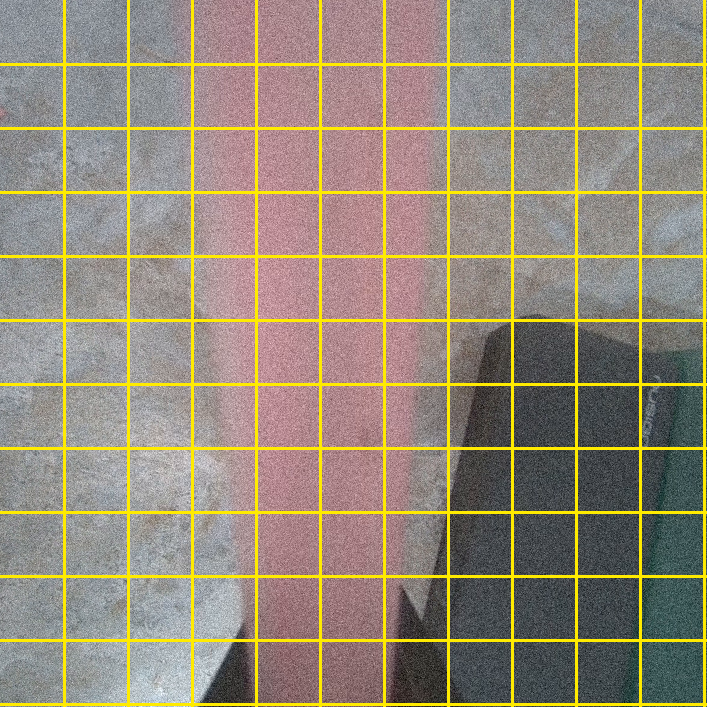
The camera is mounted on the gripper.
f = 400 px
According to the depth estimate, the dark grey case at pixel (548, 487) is 147 millimetres from the camera.
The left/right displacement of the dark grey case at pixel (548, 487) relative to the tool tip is 79 millimetres to the right.
